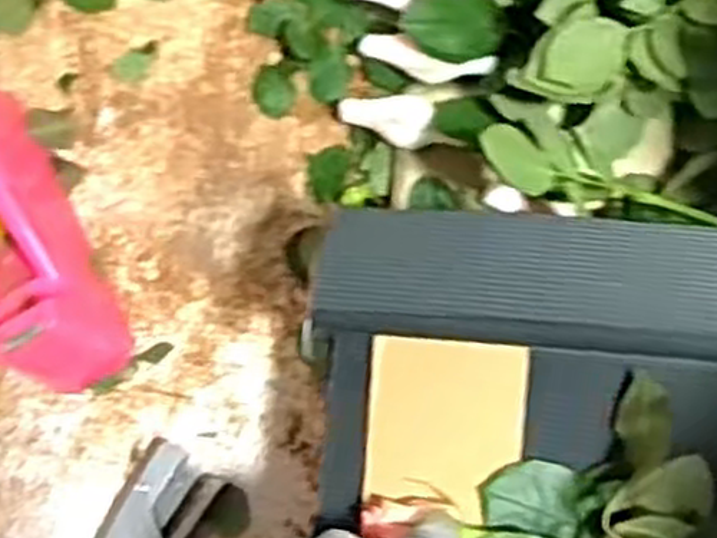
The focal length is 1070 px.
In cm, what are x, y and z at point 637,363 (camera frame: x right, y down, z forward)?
(14.2, 4.8, 53.6)

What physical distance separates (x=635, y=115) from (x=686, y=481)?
0.244 m

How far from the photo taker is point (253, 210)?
2.283 ft

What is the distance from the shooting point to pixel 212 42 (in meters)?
0.720

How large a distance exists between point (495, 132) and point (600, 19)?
0.347 feet

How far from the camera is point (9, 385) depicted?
27.26 inches

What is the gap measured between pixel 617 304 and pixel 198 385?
0.290m

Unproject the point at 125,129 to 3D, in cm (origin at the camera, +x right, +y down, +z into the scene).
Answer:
(-15.3, -9.1, 71.5)

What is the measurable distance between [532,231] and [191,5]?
1.041ft

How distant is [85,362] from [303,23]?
25.8 centimetres

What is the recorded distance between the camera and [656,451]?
0.496 meters

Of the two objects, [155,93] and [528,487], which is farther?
[155,93]

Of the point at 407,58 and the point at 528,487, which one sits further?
the point at 407,58

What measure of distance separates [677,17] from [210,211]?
312 millimetres

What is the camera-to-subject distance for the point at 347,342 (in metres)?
0.553

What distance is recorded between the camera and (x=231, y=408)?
2.238 ft

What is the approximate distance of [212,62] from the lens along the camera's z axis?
71.8 cm

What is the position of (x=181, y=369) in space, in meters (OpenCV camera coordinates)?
(-0.113, 0.065, 0.690)

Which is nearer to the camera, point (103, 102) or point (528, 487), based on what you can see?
point (528, 487)

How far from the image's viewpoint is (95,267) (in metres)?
0.697

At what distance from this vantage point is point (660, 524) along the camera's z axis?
498mm
